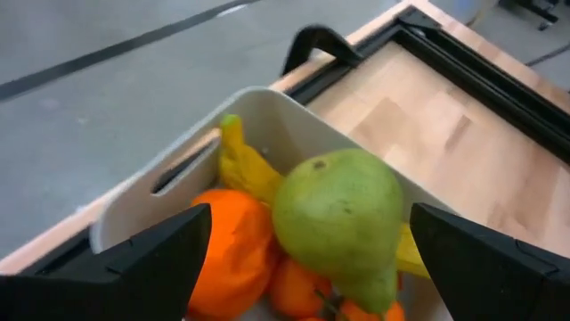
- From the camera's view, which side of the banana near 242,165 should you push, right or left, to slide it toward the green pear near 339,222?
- Left.
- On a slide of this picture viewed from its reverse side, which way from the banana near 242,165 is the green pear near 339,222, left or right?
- Left.
